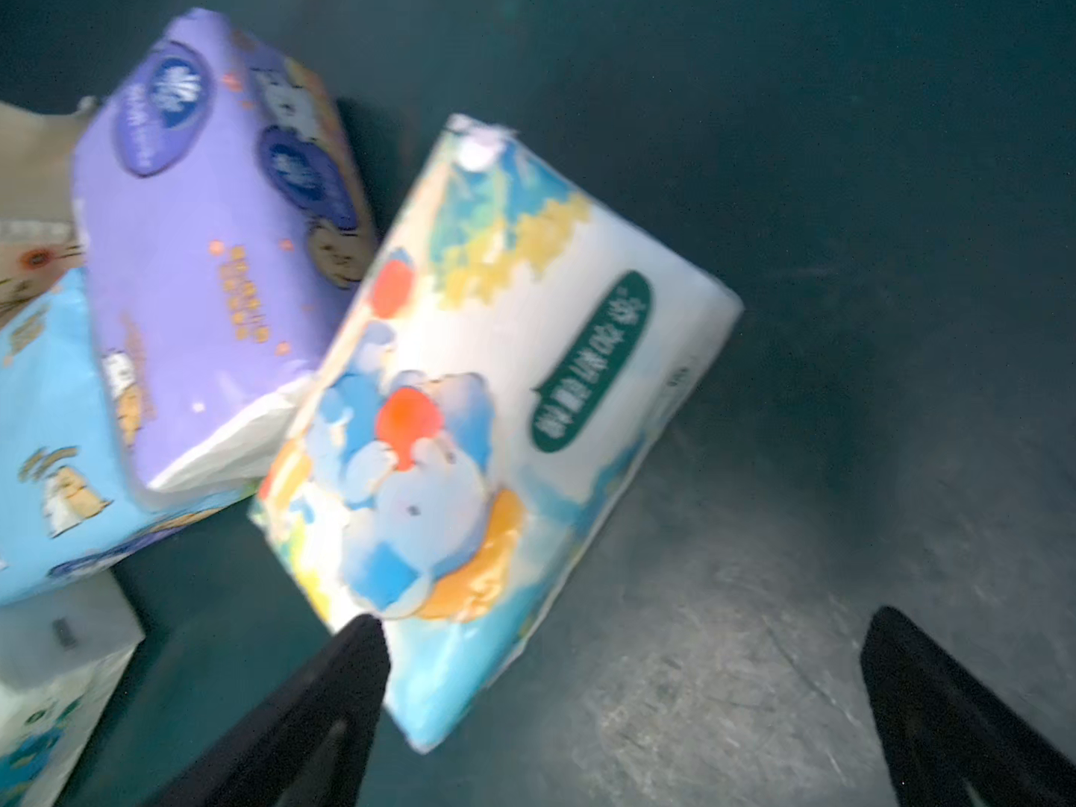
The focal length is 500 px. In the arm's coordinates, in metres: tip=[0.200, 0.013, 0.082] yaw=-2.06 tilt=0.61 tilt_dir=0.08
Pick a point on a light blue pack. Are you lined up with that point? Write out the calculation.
Light blue pack: pixel (42, 515)
Going straight down, the gripper lands at: (708, 547)
Error right in the picture ≈ -0.257 m
Error up in the picture ≈ -0.001 m
Picture right, in the arm's axes = (cos(yaw), sin(yaw)) = (cos(-2.06), sin(-2.06)) = (-0.470, -0.883)
Picture up, in the arm's axes = (-sin(yaw), cos(yaw)) = (0.883, -0.470)
Move = error right · picture right + error up · picture up = -0.257 · (-0.470, -0.883) + (-0.001) · (0.883, -0.470) = (0.120, 0.227) m
Target = tip + move = (0.200, 0.013) + (0.120, 0.227) = (0.320, 0.240) m
Distance to move = √(0.120² + 0.227²) = 0.257 m
Lined up (within 0.02 m)? 0.257 ≥ 0.02, so no
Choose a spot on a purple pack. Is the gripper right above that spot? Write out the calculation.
Purple pack: pixel (221, 208)
Going straight down, the gripper lands at: (708, 547)
Error right in the picture ≈ -0.156 m
Error up in the picture ≈ 0.106 m
Picture right, in the arm's axes = (cos(yaw), sin(yaw)) = (cos(-2.06), sin(-2.06)) = (-0.470, -0.883)
Picture up, in the arm's axes = (-sin(yaw), cos(yaw)) = (0.883, -0.470)
Move = error right · picture right + error up · picture up = -0.156 · (-0.470, -0.883) + 0.106 · (0.883, -0.470) = (0.167, 0.088) m
Target = tip + move = (0.200, 0.013) + (0.167, 0.088) = (0.367, 0.101) m
Distance to move = √(0.167² + 0.088²) = 0.189 m
Lined up (within 0.02 m)? 0.189 ≥ 0.02, so no
